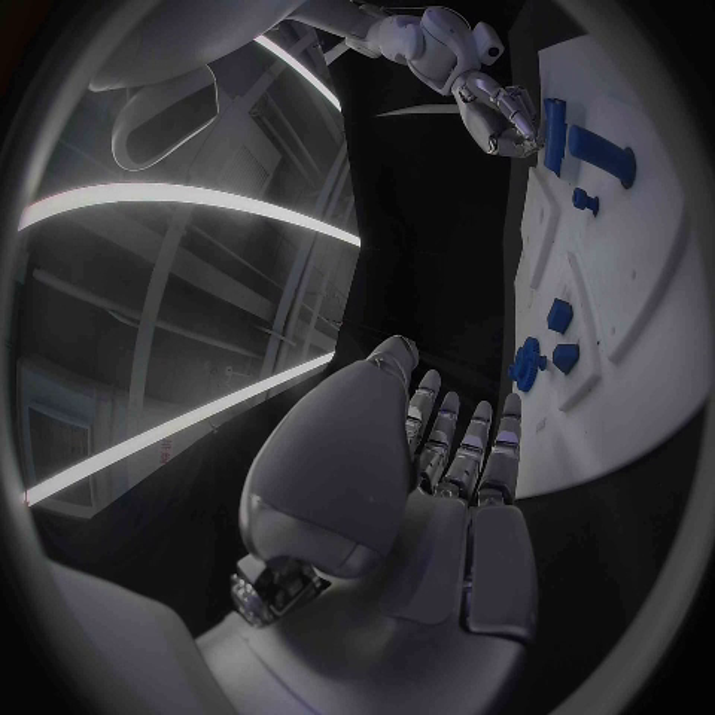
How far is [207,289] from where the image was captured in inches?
62.05

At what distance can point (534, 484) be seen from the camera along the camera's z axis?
0.365 ft
